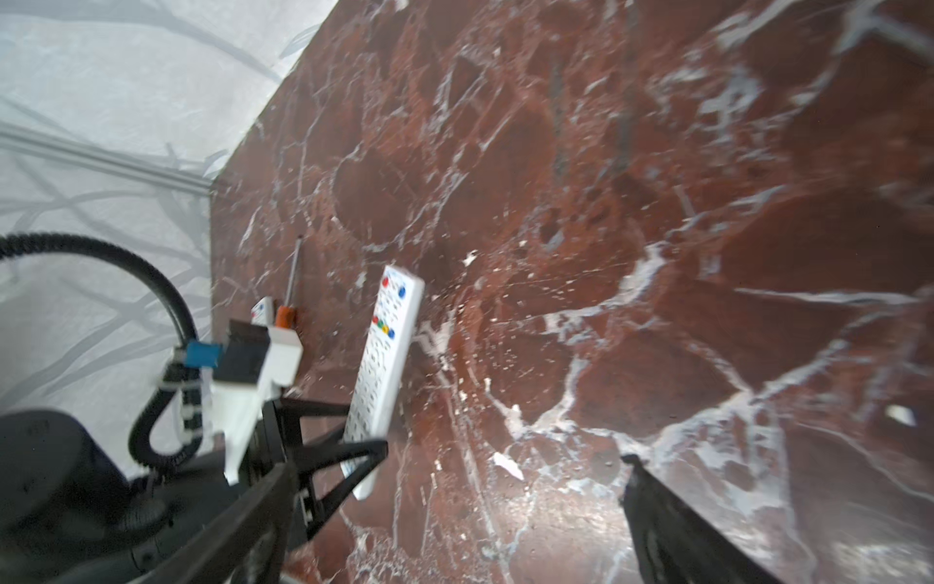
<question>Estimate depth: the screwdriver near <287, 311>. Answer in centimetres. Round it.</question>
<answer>Close to 47 centimetres.</answer>
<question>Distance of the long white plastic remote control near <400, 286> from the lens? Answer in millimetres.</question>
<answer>It's about 267 millimetres away.</answer>
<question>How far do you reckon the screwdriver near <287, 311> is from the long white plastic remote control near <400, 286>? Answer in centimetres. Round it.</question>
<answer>Around 28 centimetres.</answer>
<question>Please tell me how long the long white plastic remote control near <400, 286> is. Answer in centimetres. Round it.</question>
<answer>13 centimetres end to end.</answer>
